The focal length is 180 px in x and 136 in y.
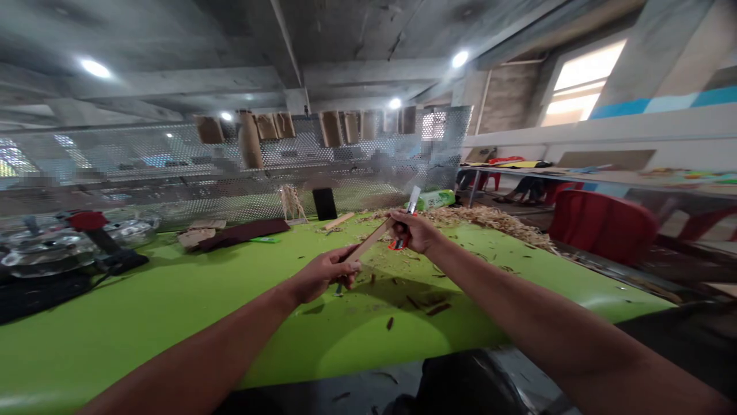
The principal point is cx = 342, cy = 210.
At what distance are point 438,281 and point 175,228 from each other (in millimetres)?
974

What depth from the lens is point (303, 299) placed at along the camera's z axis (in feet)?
0.94

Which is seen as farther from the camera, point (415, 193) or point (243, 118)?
point (243, 118)

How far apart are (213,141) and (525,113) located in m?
7.29

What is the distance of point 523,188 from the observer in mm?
2970

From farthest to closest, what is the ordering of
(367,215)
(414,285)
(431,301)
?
(367,215)
(414,285)
(431,301)

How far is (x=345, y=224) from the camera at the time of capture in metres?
0.71

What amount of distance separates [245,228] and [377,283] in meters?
0.58

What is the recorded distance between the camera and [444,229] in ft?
1.95

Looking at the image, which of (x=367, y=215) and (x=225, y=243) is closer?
(x=225, y=243)

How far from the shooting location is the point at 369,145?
712.7 centimetres

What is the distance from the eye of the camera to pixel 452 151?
0.74m

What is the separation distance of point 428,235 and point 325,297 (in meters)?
0.25

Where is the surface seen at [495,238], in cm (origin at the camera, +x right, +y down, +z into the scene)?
(43.6, 10.4, 52.0)

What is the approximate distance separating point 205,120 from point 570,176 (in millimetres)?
2255

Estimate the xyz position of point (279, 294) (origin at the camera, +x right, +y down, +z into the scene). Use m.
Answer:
(-0.090, 0.161, 0.264)

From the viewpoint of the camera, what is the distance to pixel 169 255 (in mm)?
580

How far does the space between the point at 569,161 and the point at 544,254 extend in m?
2.15

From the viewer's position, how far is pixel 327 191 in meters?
0.75

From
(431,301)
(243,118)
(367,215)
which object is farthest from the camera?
(367,215)

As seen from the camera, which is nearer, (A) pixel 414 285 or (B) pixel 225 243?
(A) pixel 414 285

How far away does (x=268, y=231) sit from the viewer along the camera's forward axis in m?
0.68

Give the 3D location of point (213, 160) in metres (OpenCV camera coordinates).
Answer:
(-5.413, -2.792, 7.651)
